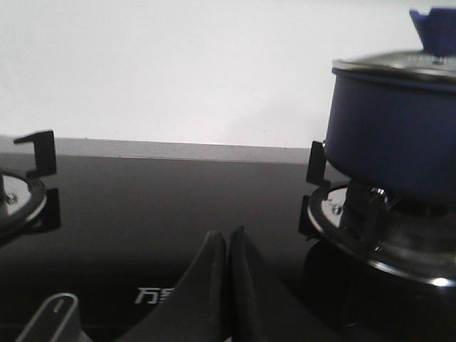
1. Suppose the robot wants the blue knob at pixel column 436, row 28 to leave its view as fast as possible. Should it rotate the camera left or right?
Left
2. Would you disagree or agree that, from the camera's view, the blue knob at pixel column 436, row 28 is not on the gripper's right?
Disagree
